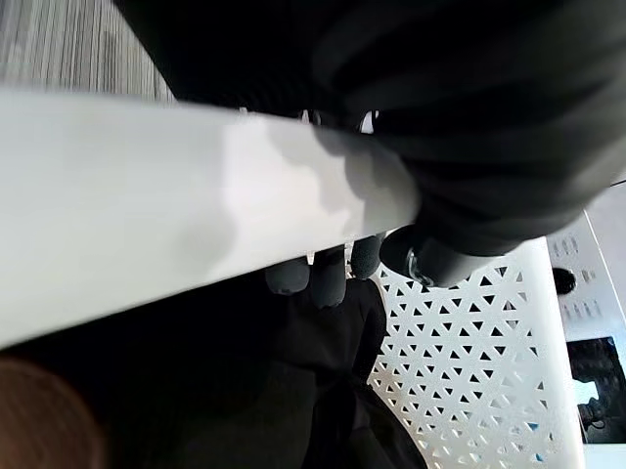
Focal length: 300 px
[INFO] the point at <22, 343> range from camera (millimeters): 81
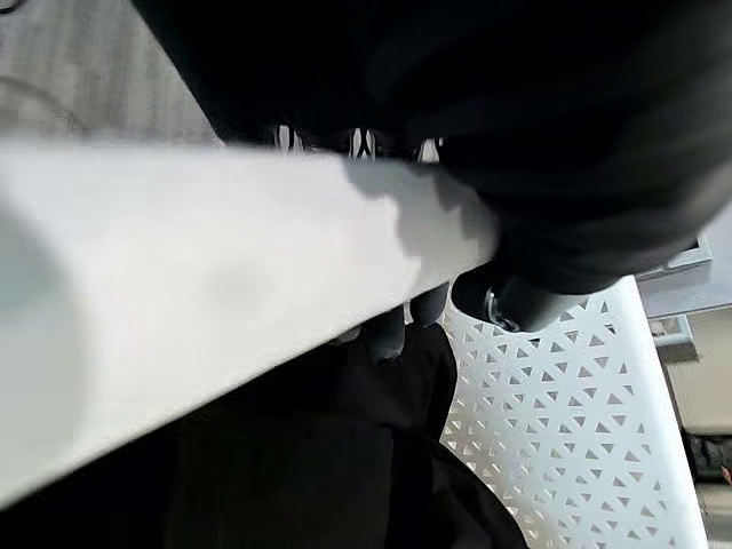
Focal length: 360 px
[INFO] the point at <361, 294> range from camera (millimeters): 72
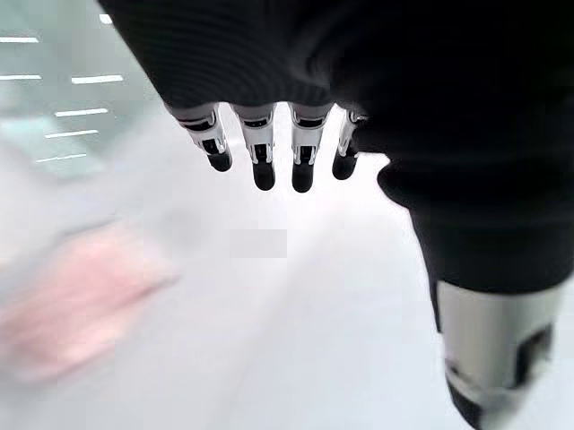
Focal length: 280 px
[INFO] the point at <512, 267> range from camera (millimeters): 63
